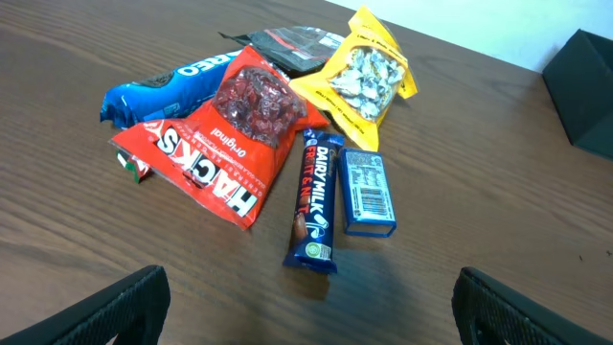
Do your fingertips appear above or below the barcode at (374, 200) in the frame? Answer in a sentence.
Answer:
In the frame, the fingertips are below the barcode at (374, 200).
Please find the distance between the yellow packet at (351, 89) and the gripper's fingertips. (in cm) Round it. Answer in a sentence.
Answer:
Right now, the yellow packet at (351, 89) is 25 cm from the gripper tips.
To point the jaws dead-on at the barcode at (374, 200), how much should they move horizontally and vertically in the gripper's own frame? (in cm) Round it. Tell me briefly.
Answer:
The gripper should go 5 cm right and 6 cm down.
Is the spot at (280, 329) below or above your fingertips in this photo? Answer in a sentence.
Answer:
In the photo, the spot at (280, 329) is below the fingertips.
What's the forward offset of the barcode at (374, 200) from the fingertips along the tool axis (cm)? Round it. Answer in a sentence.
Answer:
Moving straight along its axis, the tool tip reaches the level of the barcode at (374, 200) after 15 cm.
